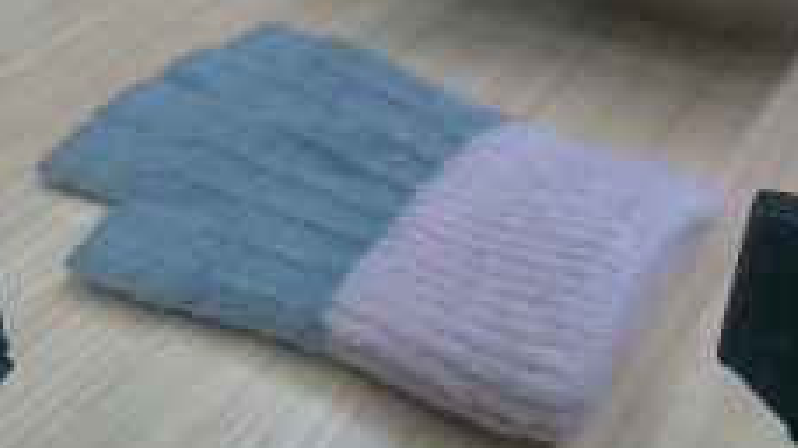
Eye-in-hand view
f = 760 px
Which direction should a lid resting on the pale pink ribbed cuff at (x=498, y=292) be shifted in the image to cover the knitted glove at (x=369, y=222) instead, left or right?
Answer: left
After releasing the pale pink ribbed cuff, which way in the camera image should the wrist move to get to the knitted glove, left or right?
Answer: left
